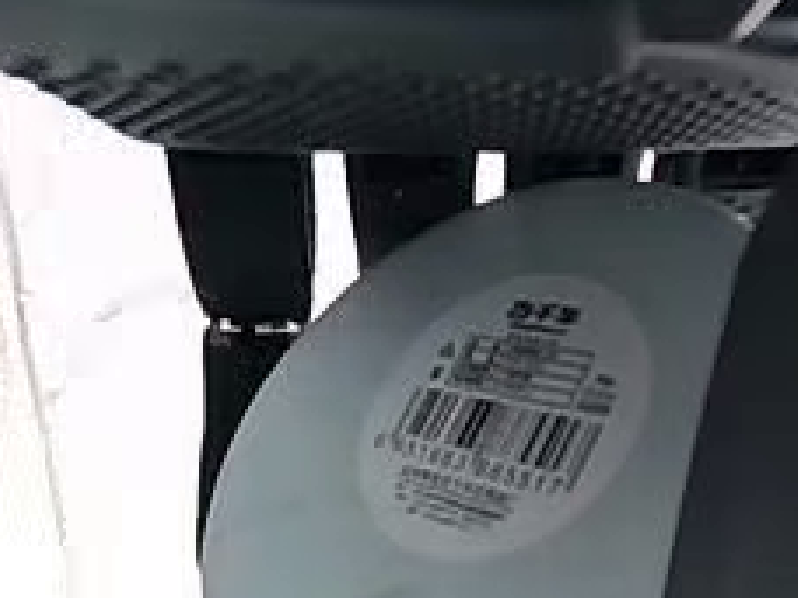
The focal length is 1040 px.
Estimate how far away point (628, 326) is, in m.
0.092
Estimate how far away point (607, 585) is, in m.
0.081
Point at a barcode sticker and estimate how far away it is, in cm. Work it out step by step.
Location: (509, 414)
Endpoints: (412, 548), (601, 288)
Apparent size = √((601 - 412)² + (548 - 288)²) = 321 px
True size ≈ 2.9 cm
Depth = focal length × true size / apparent size = 1040 × 2.9 / 321 = 9.4 cm
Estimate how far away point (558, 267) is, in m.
0.099
